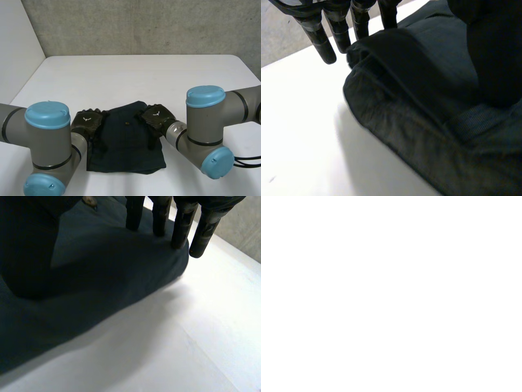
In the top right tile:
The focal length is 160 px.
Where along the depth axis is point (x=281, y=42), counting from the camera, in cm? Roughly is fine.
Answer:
59 centimeters
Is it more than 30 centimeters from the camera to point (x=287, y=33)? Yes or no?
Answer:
yes
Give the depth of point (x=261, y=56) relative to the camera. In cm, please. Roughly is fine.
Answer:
58 centimeters
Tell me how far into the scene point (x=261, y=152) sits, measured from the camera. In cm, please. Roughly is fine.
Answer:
18 centimeters
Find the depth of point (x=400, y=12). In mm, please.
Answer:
628 millimeters
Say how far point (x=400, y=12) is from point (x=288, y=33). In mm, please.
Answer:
430 millimeters
